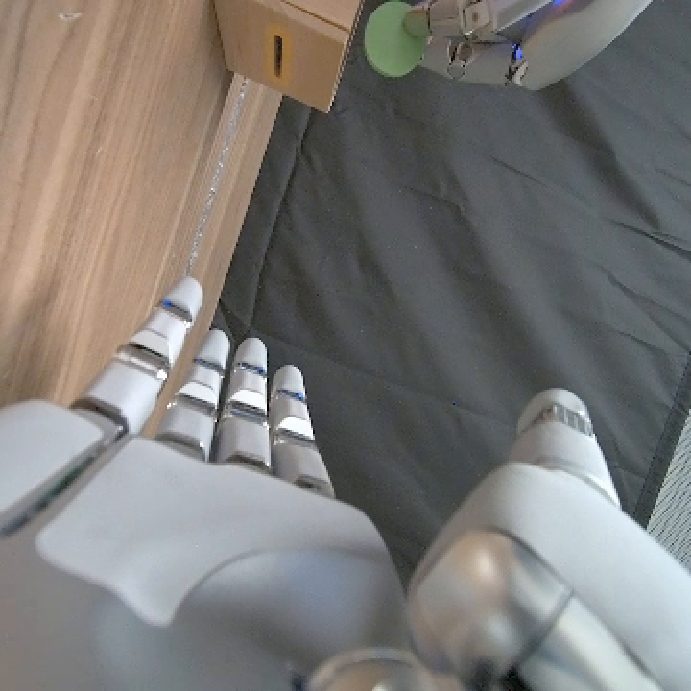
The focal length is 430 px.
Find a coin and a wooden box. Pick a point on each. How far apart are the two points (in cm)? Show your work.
Coin: at (392, 31), depth ≈ 30.0 cm
Wooden box: at (283, 45), depth ≈ 29.0 cm
Offset across the image ≈ 7.8 cm
Depth offset = 30.0 − 29.0 = 1.0 cm
Total distance = √(offset across the image² + depth offset²) = √(7.8² + 1.0²) = 7.9 cm
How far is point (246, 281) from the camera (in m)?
0.689
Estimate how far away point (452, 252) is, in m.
0.709
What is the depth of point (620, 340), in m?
0.735
